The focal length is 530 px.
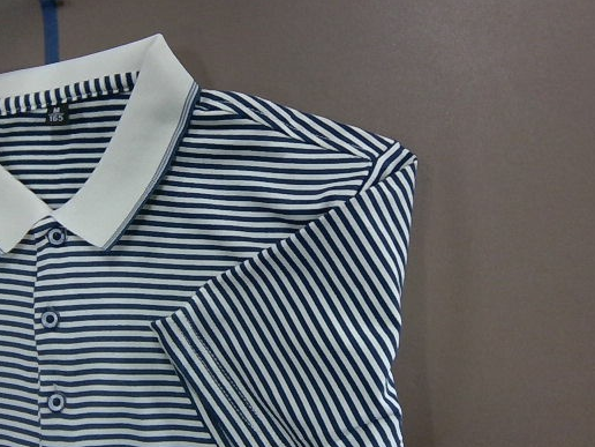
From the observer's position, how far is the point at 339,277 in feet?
0.965

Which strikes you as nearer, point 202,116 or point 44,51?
point 202,116

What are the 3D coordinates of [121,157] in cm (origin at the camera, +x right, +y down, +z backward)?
(-10.6, -4.0, -31.7)

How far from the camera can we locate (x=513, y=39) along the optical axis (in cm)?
30.5

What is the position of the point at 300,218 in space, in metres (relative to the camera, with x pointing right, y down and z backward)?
(0.002, -0.003, -0.302)

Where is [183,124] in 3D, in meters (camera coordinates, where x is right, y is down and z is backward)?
(-0.067, -0.059, -0.314)

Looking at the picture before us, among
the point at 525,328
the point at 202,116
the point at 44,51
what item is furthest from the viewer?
the point at 44,51

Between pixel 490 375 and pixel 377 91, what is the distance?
0.169 metres

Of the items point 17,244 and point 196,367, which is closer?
point 196,367

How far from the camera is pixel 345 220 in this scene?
290mm

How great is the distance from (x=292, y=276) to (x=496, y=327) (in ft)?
0.371

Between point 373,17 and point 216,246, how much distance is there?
0.529 ft

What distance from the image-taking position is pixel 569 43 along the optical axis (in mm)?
302

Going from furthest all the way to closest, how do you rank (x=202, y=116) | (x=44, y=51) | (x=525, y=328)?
(x=44, y=51), (x=202, y=116), (x=525, y=328)

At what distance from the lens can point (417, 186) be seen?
30.4 cm

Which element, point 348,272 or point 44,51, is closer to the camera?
point 348,272

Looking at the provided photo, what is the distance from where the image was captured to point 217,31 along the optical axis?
1.067 feet

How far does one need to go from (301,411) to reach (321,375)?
0.022 m

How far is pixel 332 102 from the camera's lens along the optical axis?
31.4 cm

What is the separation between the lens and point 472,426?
287 millimetres

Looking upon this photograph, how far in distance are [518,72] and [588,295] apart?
0.126 m

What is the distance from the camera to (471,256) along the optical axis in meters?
0.297

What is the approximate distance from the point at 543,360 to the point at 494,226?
75mm
